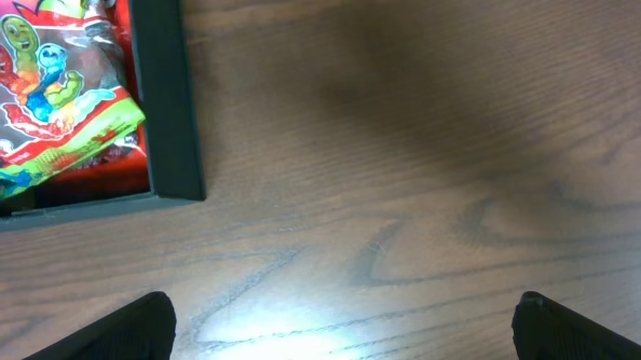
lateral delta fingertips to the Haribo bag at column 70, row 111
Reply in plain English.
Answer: Maybe 144 millimetres to the left.
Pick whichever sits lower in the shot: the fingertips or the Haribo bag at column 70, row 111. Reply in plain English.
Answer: In the shot, the fingertips appear lower than the Haribo bag at column 70, row 111.
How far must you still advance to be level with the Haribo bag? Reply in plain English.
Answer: About 111 millimetres, forward only.
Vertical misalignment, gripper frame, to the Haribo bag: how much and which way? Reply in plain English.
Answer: Jog 34 millimetres up.
